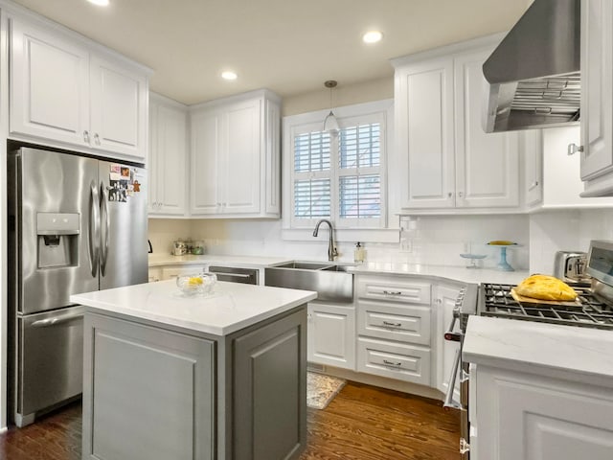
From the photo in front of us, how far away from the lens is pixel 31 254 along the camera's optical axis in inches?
82.8

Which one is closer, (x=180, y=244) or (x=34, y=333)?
(x=34, y=333)

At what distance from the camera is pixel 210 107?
3.74 metres

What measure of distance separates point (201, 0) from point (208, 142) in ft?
5.88

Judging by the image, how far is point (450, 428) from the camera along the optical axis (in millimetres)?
2137

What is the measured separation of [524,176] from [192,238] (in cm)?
353

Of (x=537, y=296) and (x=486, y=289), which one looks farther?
(x=486, y=289)

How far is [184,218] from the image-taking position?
3902mm

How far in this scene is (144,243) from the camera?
110 inches

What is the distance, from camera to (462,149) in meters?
2.56

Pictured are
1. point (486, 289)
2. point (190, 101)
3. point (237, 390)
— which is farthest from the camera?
point (190, 101)

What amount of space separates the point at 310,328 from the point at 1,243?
7.07 feet

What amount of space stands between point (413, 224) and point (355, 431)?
1.73 meters

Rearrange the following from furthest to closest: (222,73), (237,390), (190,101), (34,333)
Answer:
1. (190,101)
2. (222,73)
3. (34,333)
4. (237,390)

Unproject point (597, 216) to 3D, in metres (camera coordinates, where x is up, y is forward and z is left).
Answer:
(0.08, 1.90, -1.60)

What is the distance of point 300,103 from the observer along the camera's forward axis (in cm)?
360

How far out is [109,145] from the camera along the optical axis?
265 centimetres

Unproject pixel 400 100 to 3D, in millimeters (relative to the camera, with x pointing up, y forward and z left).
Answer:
(1045, 2779, -759)

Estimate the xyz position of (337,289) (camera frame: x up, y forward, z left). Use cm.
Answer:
(-47, 272, -25)

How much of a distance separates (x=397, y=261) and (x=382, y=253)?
0.52 ft

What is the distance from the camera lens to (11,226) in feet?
6.84

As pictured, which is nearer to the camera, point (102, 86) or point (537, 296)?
point (537, 296)

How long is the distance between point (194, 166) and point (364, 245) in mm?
2067
